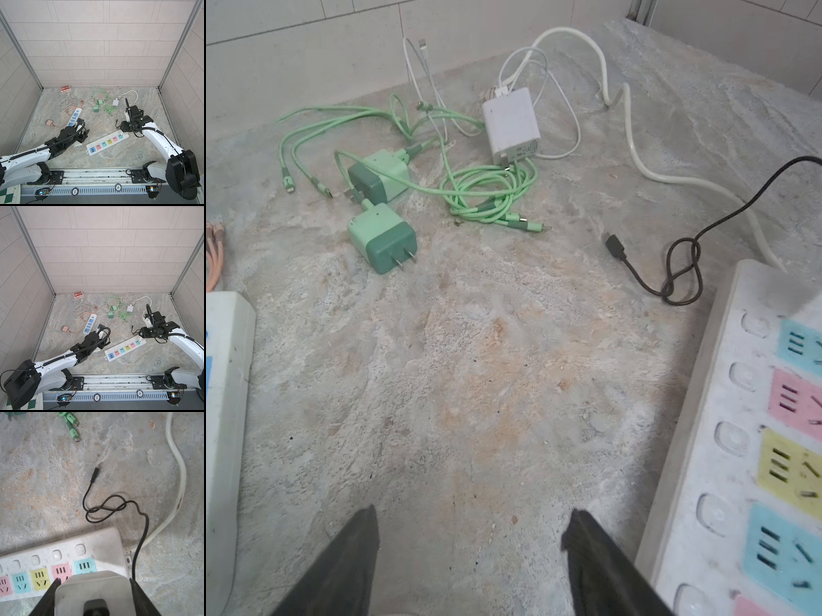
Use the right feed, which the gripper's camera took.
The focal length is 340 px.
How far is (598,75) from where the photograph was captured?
0.528 m

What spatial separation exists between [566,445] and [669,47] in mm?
630

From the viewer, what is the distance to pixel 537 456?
0.215 meters

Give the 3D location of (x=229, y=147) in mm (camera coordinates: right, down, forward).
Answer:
(-329, -174, 368)

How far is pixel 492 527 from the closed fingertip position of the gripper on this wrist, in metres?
0.116

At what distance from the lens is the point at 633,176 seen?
395 millimetres

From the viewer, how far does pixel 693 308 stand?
0.296 meters

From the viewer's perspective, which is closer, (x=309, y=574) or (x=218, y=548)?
(x=309, y=574)

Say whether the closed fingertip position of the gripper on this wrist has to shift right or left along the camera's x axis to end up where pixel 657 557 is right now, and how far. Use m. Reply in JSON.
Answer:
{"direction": "right", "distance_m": 0.080}

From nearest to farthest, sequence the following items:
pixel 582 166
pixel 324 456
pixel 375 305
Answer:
pixel 324 456, pixel 375 305, pixel 582 166

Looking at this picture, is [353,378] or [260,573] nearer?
[260,573]

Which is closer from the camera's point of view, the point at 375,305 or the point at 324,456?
the point at 324,456

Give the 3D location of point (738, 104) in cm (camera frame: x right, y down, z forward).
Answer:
(28.3, -24.3, 50.2)

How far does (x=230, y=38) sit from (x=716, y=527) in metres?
0.596

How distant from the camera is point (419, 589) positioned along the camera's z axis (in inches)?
6.59

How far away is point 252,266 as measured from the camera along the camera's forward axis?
0.275 meters

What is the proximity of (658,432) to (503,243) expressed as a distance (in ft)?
0.610

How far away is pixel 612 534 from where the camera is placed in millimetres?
196

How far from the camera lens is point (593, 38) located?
61.0 cm

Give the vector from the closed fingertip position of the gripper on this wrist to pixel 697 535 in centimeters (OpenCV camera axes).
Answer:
(10.0, 4.7, 8.3)

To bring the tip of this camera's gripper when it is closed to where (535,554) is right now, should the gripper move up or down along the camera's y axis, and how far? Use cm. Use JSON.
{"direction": "down", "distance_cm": 7.0}

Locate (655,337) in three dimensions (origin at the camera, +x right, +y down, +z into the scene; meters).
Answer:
(0.104, 0.022, 0.276)

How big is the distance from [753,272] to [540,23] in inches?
21.28

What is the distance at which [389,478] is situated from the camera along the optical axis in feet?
0.641

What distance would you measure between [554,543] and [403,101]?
19.32 inches

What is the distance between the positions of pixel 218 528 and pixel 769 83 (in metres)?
0.740

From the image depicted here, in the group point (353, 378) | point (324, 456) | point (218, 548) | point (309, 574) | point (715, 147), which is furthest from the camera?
point (715, 147)
